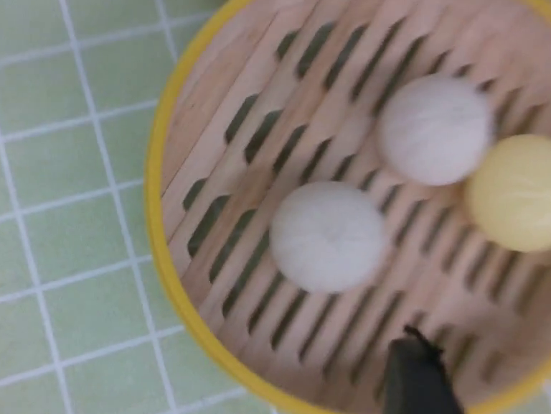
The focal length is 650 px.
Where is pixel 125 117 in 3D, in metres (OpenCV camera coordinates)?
(-0.081, -0.049, 0.353)

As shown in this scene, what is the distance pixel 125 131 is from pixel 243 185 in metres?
0.07

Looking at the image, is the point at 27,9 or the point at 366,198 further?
the point at 27,9

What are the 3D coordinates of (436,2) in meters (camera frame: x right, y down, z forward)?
(0.078, -0.098, 0.319)

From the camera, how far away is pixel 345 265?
0.987ft

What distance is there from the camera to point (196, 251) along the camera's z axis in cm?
32.5

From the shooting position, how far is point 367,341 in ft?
1.06

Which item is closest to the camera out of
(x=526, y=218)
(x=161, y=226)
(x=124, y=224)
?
(x=161, y=226)

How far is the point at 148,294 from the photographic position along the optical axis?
0.34 meters

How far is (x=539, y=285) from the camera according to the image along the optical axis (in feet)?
1.06

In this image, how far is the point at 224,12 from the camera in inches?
11.84

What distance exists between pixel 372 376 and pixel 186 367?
0.314ft

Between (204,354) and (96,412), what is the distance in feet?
0.20

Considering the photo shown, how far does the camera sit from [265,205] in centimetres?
32.8

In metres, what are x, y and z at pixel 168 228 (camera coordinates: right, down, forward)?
(-0.052, 0.010, 0.316)

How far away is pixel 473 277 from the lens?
0.33 m

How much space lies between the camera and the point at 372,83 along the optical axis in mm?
342

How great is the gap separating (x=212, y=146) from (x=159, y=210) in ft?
0.20

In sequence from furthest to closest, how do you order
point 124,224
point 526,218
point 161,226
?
point 124,224 > point 526,218 > point 161,226

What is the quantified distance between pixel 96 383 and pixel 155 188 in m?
0.12

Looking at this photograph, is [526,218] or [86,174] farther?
[86,174]

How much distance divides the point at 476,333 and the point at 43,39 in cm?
27.4

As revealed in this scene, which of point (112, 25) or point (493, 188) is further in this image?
point (112, 25)
